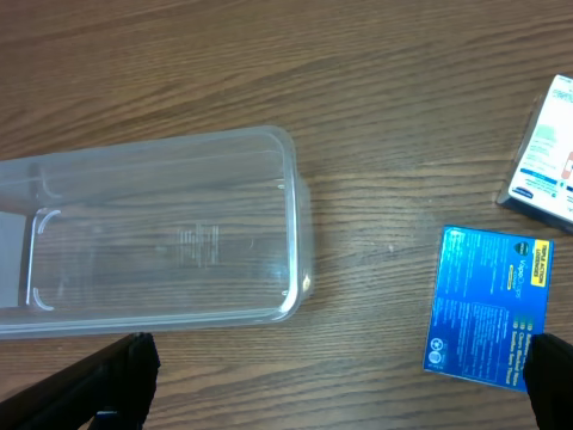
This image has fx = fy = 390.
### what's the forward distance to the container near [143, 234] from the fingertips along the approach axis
Approximately 263 millimetres.

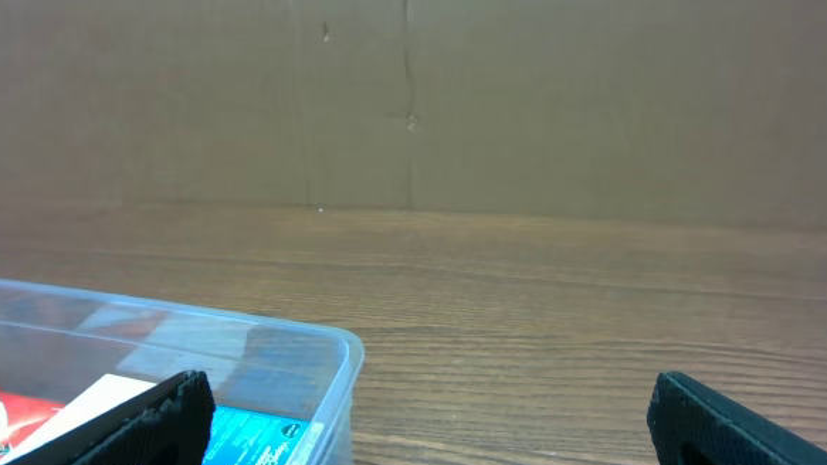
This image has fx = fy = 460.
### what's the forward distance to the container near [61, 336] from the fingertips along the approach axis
Approximately 176 millimetres.

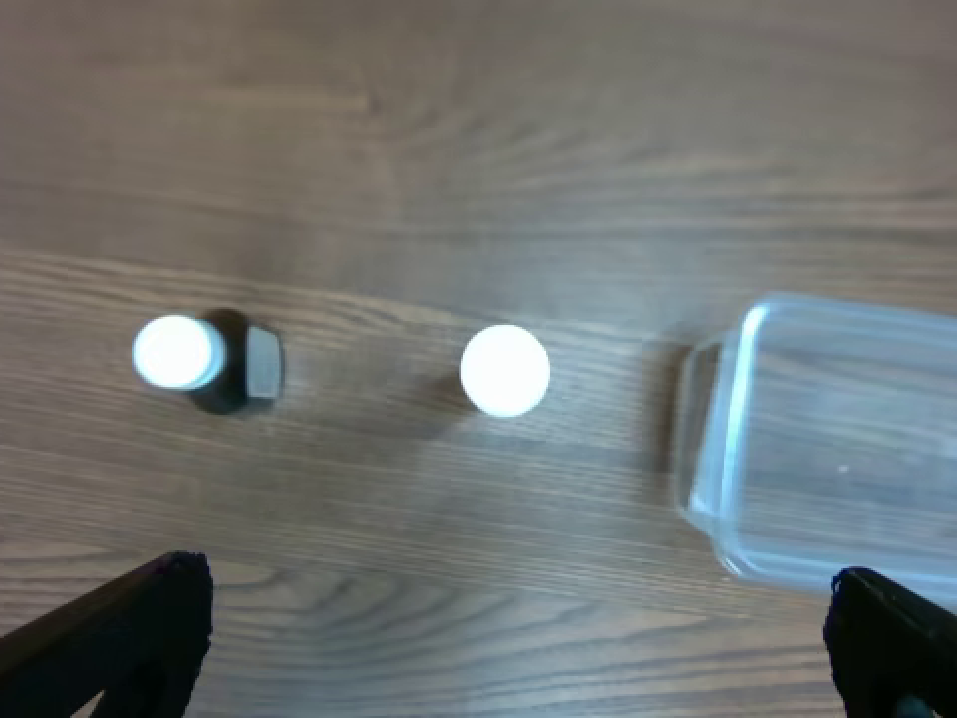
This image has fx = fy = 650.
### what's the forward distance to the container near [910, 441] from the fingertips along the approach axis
Approximately 269 millimetres.

